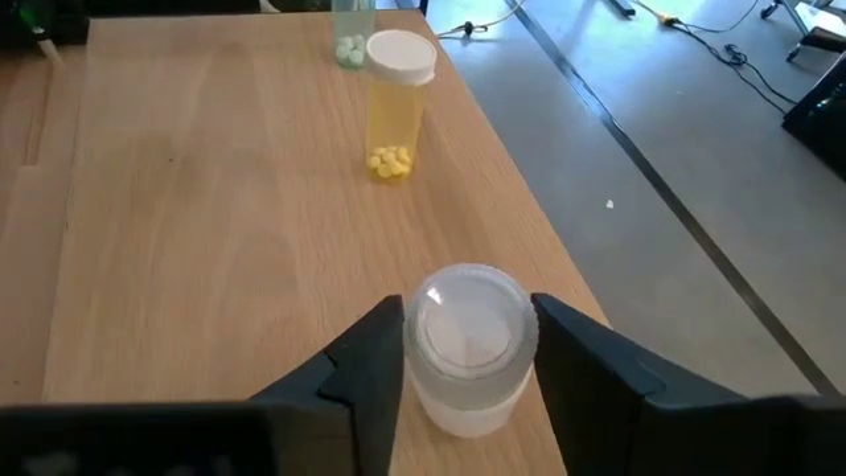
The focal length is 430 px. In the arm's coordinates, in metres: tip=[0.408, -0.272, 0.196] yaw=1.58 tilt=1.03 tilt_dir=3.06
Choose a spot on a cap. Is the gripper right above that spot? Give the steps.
Cap: pixel (465, 317)
Going straight down, the gripper lands at: (473, 311)
Gap right in the picture ≈ -0.003 m
Gap up in the picture ≈ -0.005 m
Picture right, in the arm's axes = (cos(yaw), sin(yaw)) = (cos(1.58), sin(1.58)) = (-0.009, 1.000)
Picture up, in the arm's axes = (-sin(yaw), cos(yaw)) = (-1.000, -0.009)
Move = gap right × picture right + gap up × picture up = -0.003 × (-0.009, 1.000) + (-0.005) × (-1.000, -0.009) = (0.005, -0.003) m
Target = tip + move = (0.408, -0.272) + (0.005, -0.003) = (0.413, -0.275) m
Distance to move = √(0.005² + (-0.003)²) = 0.006 m
Lined up (within 0.02 m)? 0.006 < 0.02, so yes
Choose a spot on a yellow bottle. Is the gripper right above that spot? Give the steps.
Yellow bottle: pixel (395, 107)
Going straight down, the gripper lands at: (473, 311)
Gap right in the picture ≈ -0.024 m
Gap up in the picture ≈ 0.092 m
Picture right, in the arm's axes = (cos(yaw), sin(yaw)) = (cos(1.58), sin(1.58)) = (-0.009, 1.000)
Picture up, in the arm's axes = (-sin(yaw), cos(yaw)) = (-1.000, -0.009)
Move = gap right × picture right + gap up × picture up = -0.024 × (-0.009, 1.000) + 0.092 × (-1.000, -0.009) = (-0.092, -0.025) m
Target = tip + move = (0.408, -0.272) + (-0.092, -0.025) = (0.316, -0.297) m
Distance to move = √((-0.092)² + (-0.025)²) = 0.095 m
Lined up (within 0.02 m)? 0.095 ≥ 0.02, so no
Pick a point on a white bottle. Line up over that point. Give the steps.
White bottle: pixel (471, 351)
Going straight down, the gripper lands at: (473, 311)
Gap right in the picture ≈ -0.002 m
Gap up in the picture ≈ -0.012 m
Picture right, in the arm's axes = (cos(yaw), sin(yaw)) = (cos(1.58), sin(1.58)) = (-0.009, 1.000)
Picture up, in the arm's axes = (-sin(yaw), cos(yaw)) = (-1.000, -0.009)
Move = gap right × picture right + gap up × picture up = -0.002 × (-0.009, 1.000) + (-0.012) × (-1.000, -0.009) = (0.012, -0.002) m
Target = tip + move = (0.408, -0.272) + (0.012, -0.002) = (0.420, -0.274) m
Distance to move = √(0.012² + (-0.002)²) = 0.012 m
Already lined up (within 0.02 m)? 0.012 < 0.02, so yes
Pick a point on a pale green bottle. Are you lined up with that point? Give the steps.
Pale green bottle: pixel (352, 31)
Going straight down, the gripper lands at: (473, 311)
Gap right in the picture ≈ -0.052 m
Gap up in the picture ≈ 0.184 m
Picture right, in the arm's axes = (cos(yaw), sin(yaw)) = (cos(1.58), sin(1.58)) = (-0.009, 1.000)
Picture up, in the arm's axes = (-sin(yaw), cos(yaw)) = (-1.000, -0.009)
Move = gap right × picture right + gap up × picture up = -0.052 × (-0.009, 1.000) + 0.184 × (-1.000, -0.009) = (-0.184, -0.054) m
Target = tip + move = (0.408, -0.272) + (-0.184, -0.054) = (0.224, -0.326) m
Distance to move = √((-0.184)² + (-0.054)²) = 0.192 m
Lined up (within 0.02 m)? 0.192 ≥ 0.02, so no
